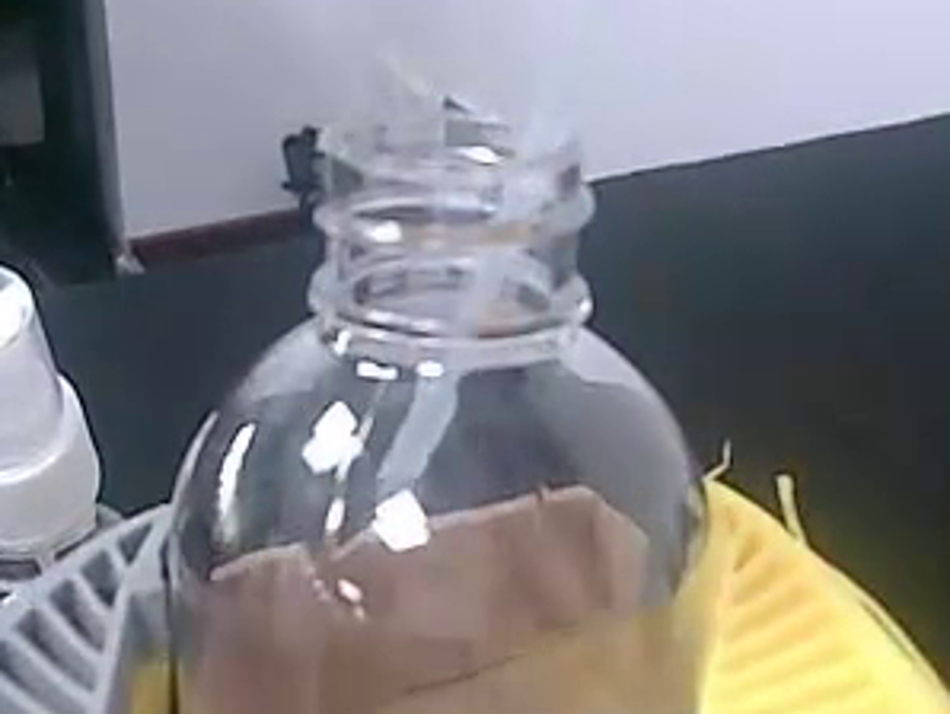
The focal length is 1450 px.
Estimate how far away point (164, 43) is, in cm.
179.3
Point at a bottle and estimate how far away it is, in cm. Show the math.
Position in the image: (438, 524)
Endpoints: (173, 584), (699, 584)
Size in the image = 699 - 173 = 526 px
Actual size ≈ 4.0 cm
Depth = focal length × actual size / size in the image = 1450 × 4.0 / 526 = 11.0 cm
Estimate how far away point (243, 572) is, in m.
0.11
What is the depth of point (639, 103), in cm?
117.6
